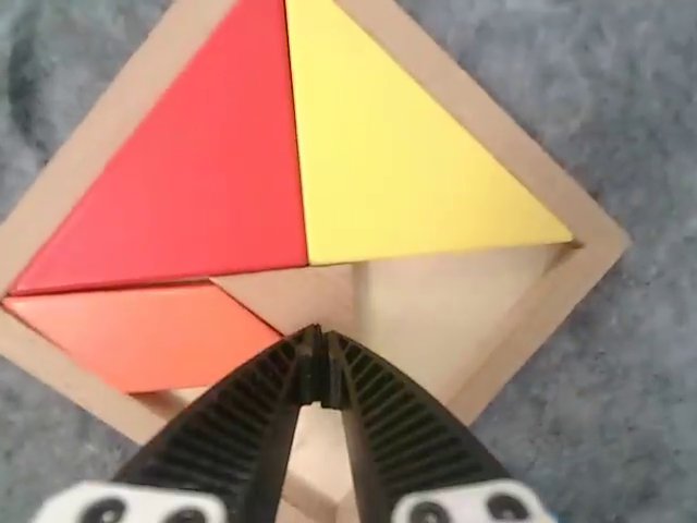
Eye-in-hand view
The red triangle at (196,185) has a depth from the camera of four inches.
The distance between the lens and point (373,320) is five inches.
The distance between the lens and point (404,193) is five inches.
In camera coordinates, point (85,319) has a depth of five inches.
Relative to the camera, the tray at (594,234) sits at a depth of five inches.
